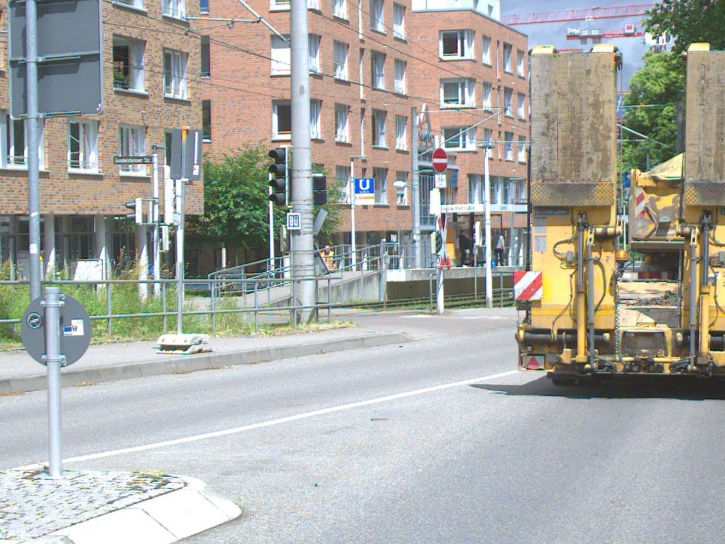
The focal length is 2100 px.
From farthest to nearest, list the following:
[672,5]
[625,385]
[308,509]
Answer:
1. [672,5]
2. [625,385]
3. [308,509]

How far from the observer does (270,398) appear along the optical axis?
20.8m

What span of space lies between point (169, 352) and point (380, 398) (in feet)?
19.0

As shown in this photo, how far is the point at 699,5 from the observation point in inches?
1931

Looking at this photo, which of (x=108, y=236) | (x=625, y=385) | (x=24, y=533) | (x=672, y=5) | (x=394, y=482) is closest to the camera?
(x=24, y=533)

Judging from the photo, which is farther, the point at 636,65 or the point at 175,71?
the point at 175,71

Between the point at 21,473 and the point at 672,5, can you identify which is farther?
the point at 672,5

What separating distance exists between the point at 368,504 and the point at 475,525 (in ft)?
3.85

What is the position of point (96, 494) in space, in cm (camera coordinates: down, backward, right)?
(120, -1136, -144)

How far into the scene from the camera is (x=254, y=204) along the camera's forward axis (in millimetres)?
76992

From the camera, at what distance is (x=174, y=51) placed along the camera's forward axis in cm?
7088

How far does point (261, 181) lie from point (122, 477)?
2537 inches

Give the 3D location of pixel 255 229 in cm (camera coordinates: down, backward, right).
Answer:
(-155, -7808, -400)

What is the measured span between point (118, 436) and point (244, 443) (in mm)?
1197

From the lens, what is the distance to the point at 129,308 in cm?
3156

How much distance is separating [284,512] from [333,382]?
11.3m

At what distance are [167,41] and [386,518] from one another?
2348 inches

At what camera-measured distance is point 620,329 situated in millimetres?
20520

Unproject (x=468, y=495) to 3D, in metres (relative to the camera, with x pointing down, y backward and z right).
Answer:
(1.39, -13.10, 0.67)

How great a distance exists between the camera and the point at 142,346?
27765 mm

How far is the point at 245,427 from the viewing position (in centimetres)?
1776

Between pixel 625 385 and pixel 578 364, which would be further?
pixel 625 385

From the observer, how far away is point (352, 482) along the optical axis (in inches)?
541
